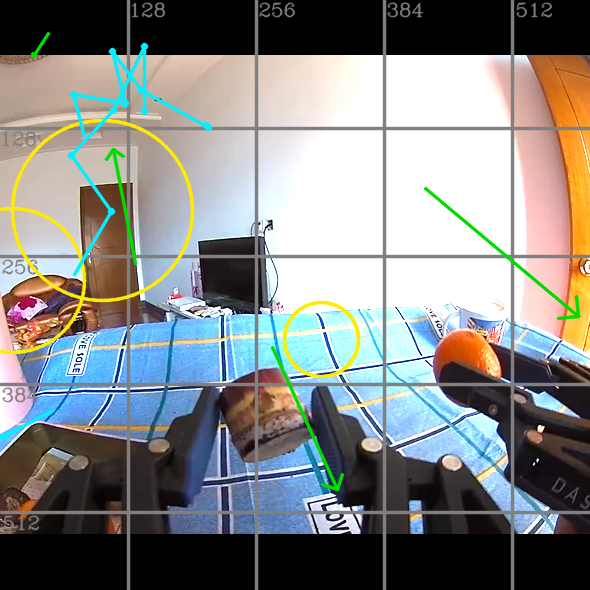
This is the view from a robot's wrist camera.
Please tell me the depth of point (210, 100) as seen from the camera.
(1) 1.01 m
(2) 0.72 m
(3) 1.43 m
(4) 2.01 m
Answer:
4
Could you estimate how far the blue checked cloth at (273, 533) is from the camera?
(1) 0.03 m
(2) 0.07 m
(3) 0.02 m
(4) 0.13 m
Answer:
4
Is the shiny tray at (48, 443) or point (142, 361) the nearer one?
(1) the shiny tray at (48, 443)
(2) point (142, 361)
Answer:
1
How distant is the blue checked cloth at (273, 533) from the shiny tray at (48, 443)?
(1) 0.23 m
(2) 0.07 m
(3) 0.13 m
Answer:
1
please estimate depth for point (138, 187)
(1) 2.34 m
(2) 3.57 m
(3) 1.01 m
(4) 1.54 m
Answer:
2
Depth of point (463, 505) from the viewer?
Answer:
0.05 m
